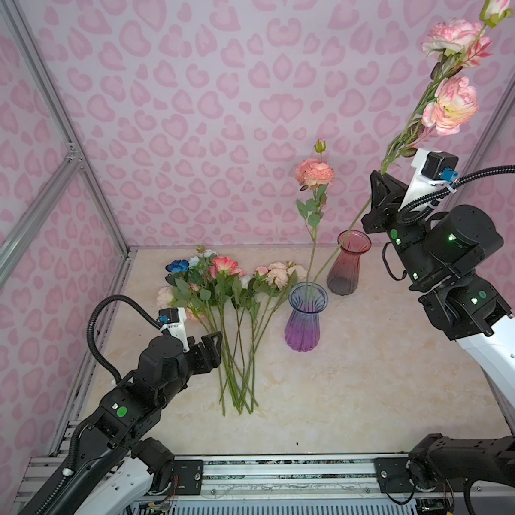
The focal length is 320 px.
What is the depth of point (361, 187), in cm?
55.2
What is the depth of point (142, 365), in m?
0.515
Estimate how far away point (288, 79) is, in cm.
83.6
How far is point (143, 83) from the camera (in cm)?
84.3
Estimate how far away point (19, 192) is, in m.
0.749
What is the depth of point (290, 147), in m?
0.974
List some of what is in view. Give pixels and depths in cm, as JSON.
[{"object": "aluminium base rail", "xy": [243, 479], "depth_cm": 76.4}, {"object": "blue flower stem", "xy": [175, 265], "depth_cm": 104.5}]
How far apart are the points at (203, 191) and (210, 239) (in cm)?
22.5
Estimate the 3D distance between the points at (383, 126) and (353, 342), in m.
0.638
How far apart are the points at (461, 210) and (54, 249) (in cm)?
94.6
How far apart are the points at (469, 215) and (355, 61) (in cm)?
62.3
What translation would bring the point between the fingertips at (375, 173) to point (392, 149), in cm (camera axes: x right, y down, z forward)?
1.1, -2.3, -4.5
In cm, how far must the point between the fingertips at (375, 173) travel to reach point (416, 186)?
10.8
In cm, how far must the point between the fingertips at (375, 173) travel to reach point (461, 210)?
18.5
